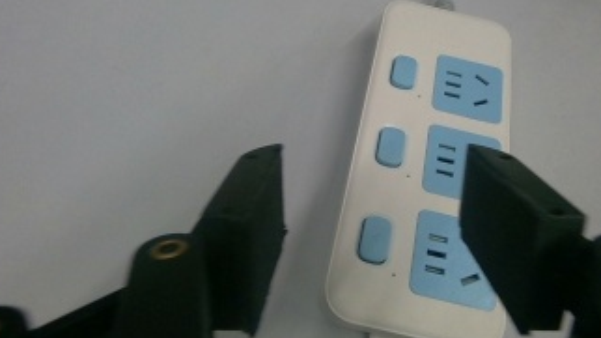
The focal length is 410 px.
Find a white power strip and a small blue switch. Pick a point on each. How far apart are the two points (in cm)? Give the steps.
White power strip: at (411, 294), depth ≈ 15.2 cm
Small blue switch: at (377, 228), depth ≈ 16.1 cm
Difference across the image ≈ 2.6 cm
Depth difference = 16.1 - 15.2 = 0.9 cm
Straight-line distance = √(difference across the image² + depth difference²) = √(2.6² + 0.9²) = 2.8 cm
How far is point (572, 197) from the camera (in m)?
0.21
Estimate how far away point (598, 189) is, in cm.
21.2
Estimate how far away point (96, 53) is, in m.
0.22
